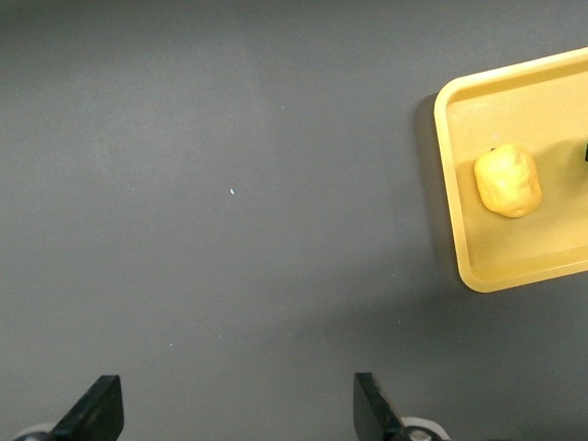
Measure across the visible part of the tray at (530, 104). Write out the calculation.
True size ≈ 26.5 cm
Edge pixels: (508, 66), (541, 279)
Apparent size = √((541 − 508)² + (279 − 66)²) = 216 px
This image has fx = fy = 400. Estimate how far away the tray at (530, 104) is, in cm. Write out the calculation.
Depth = focal length × true size / apparent size = 400 × 26.5 / 216 = 49.1 cm
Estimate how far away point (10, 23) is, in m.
0.474
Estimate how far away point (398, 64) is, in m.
0.484
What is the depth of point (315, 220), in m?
0.512
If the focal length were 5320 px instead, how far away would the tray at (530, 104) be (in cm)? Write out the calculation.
Depth = focal length × true size / apparent size = 5320 × 26.5 / 216 = 652.7 cm
